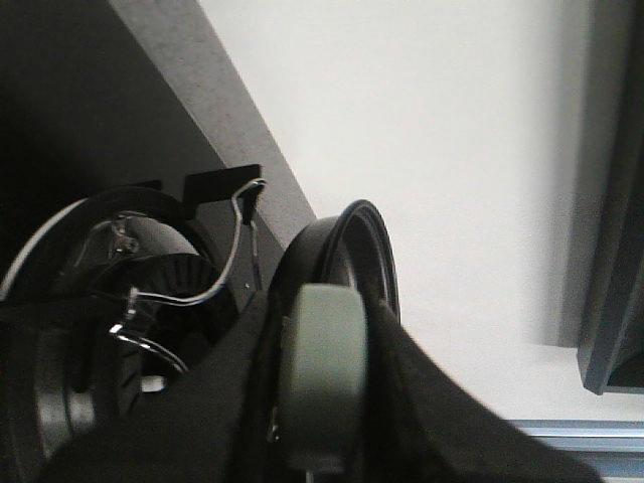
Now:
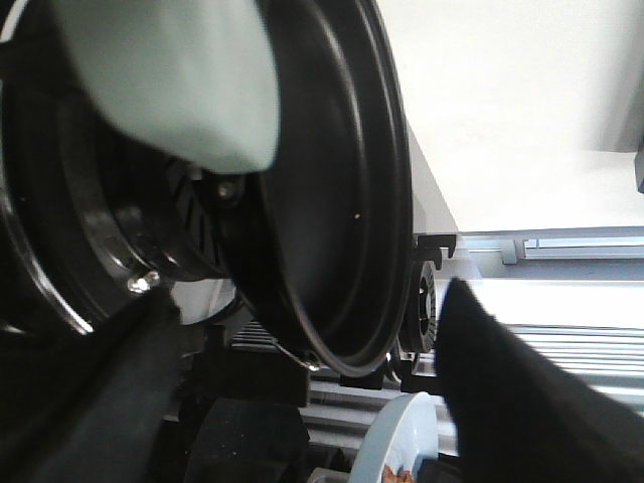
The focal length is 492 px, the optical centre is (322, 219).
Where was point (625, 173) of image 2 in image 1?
[569, 367]
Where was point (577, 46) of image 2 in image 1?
[506, 255]
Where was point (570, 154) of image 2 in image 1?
[515, 346]
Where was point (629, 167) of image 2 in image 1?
[572, 362]
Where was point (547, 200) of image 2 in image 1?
[501, 389]
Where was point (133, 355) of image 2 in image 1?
on the gripper
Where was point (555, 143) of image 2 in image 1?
[501, 335]
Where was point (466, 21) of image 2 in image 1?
[410, 228]
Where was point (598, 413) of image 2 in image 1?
on the gripper
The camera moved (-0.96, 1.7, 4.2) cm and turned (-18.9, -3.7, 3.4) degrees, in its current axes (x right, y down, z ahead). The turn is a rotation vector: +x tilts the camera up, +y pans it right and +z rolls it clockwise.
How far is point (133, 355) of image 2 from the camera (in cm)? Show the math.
Match in image 1: it moves with the camera, so can't triangulate
Depth ≈ 8.3 cm
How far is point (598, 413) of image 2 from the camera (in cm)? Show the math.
Match in image 1: it moves with the camera, so can't triangulate
Depth ≈ 7.2 cm
